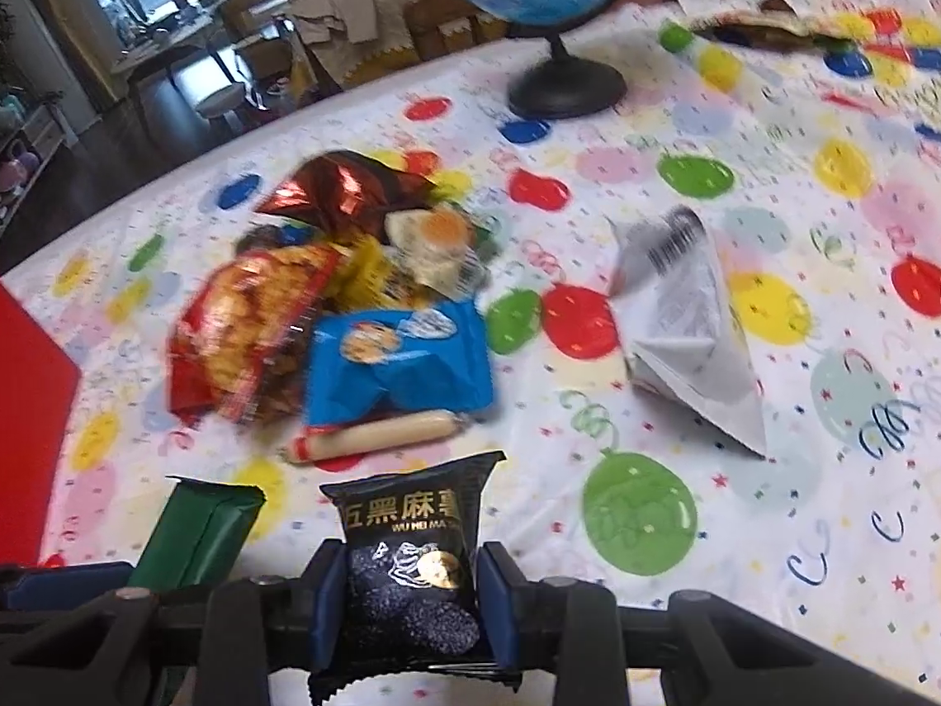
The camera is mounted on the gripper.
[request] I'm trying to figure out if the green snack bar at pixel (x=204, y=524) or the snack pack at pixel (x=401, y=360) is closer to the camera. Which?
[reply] green snack bar
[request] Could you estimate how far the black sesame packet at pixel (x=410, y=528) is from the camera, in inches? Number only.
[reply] 5.6
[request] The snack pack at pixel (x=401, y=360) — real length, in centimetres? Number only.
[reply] 8.3
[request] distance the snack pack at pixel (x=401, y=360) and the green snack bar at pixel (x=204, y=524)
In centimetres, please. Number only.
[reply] 10.8
